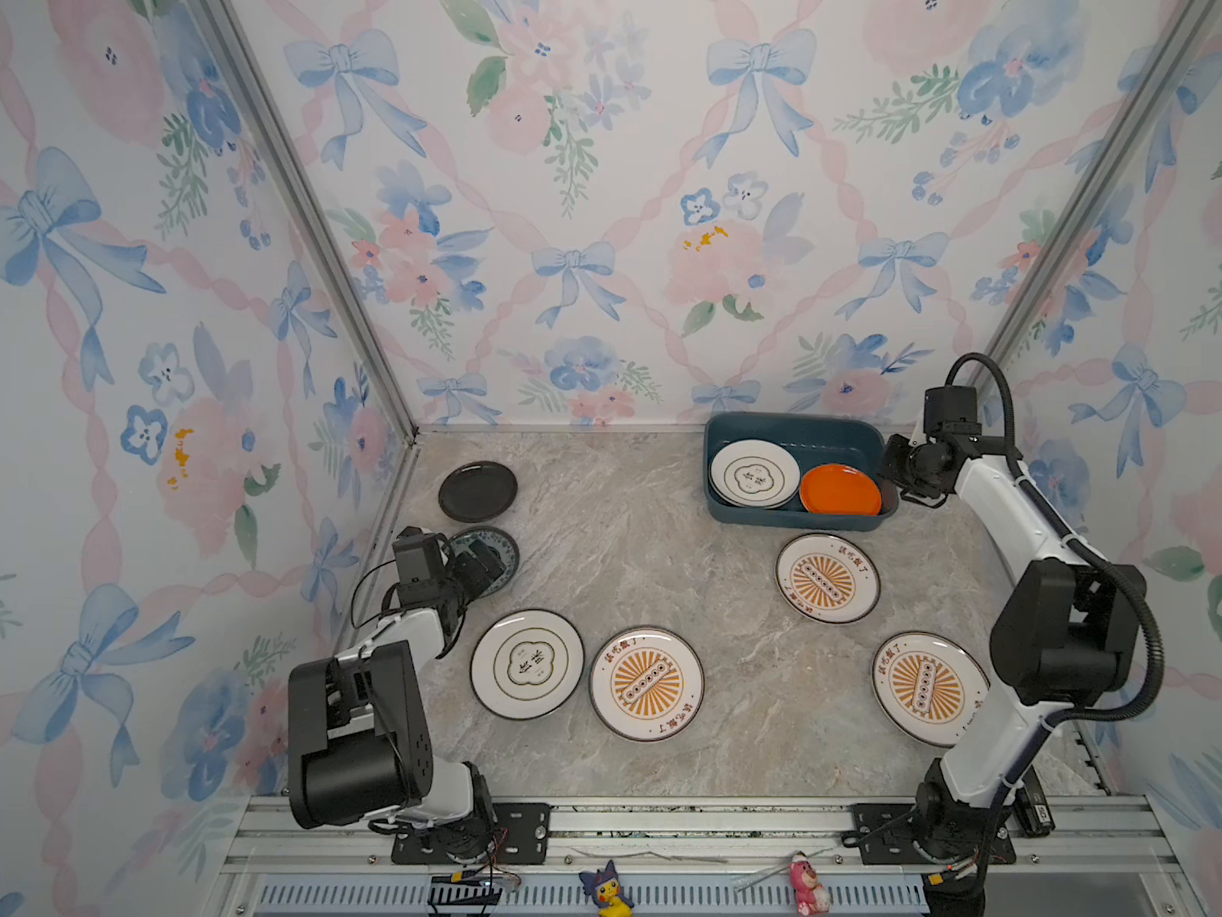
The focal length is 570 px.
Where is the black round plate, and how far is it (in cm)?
(480, 490), 111.4 cm
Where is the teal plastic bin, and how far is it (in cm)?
(811, 438), 116.1 cm
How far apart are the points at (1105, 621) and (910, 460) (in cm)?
33.9
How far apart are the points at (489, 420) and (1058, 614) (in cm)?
107.0
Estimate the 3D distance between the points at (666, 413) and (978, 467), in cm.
70.2
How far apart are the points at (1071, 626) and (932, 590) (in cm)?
48.2
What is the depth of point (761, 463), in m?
1.151
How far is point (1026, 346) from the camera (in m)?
1.045
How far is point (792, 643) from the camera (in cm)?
93.0
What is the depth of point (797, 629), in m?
0.948
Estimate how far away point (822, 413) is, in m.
1.241
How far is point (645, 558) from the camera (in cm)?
102.7
